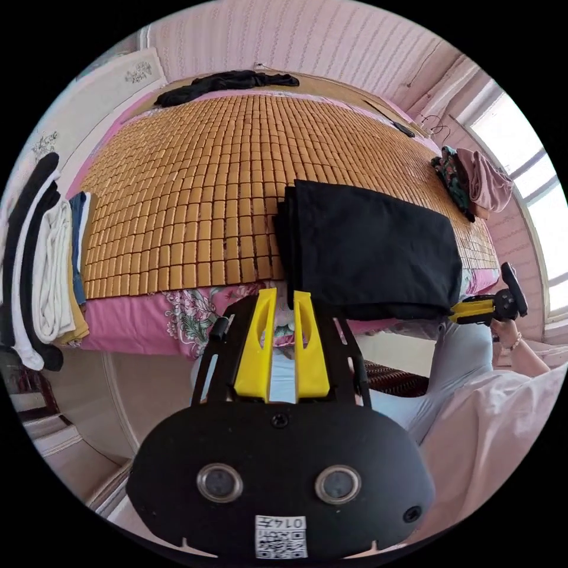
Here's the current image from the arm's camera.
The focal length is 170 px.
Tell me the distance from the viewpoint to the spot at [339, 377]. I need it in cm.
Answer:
6.5
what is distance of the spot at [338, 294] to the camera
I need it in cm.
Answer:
24.9
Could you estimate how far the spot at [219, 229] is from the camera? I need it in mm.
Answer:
275
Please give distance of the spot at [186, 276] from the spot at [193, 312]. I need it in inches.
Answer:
2.4
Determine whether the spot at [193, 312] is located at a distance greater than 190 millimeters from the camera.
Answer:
Yep
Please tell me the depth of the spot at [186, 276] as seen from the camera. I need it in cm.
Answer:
25.0
